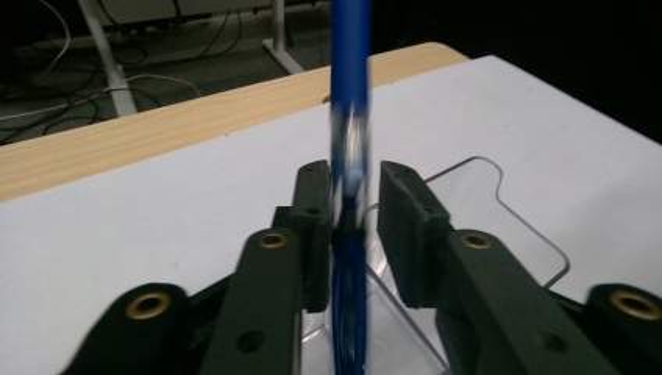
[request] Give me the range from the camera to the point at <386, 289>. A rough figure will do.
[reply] 22 cm
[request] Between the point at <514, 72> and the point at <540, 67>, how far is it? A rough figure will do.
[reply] 37 cm
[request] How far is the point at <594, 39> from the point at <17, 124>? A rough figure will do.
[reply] 174 cm
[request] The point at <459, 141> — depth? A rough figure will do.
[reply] 34 cm
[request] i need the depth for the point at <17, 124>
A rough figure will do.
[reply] 123 cm
